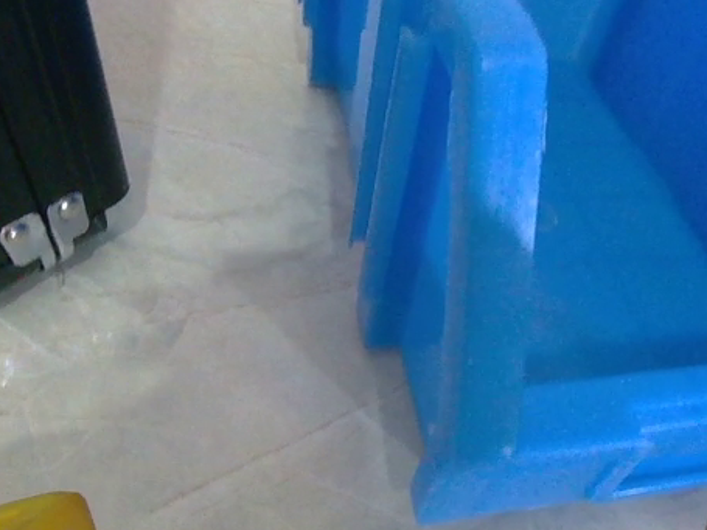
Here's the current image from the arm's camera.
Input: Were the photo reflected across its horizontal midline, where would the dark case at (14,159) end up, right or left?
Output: left
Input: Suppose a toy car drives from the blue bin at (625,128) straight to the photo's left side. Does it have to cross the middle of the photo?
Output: yes
